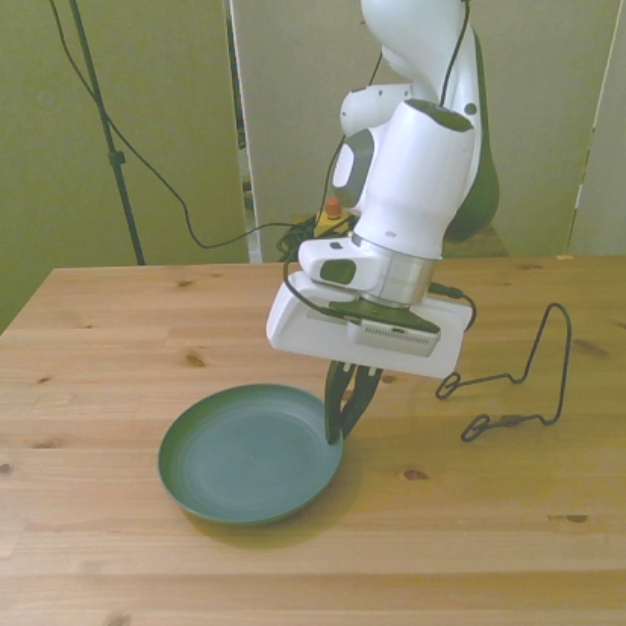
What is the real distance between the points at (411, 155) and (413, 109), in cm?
4.1
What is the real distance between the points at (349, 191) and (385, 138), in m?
0.064
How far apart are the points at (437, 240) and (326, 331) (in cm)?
13.4
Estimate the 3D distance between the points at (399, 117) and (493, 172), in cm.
15.4
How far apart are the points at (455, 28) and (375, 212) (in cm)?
26.5
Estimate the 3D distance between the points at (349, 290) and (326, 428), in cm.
16.2
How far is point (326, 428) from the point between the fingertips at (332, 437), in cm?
1.8
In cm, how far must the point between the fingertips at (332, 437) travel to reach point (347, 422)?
3.0
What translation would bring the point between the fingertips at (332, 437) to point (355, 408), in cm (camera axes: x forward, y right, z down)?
-2.0, 2.3, -3.4
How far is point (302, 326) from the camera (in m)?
0.566
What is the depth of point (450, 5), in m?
0.651
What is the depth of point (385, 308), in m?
0.561
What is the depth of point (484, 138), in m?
0.654
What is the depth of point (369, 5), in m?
0.668
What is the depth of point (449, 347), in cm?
60.5
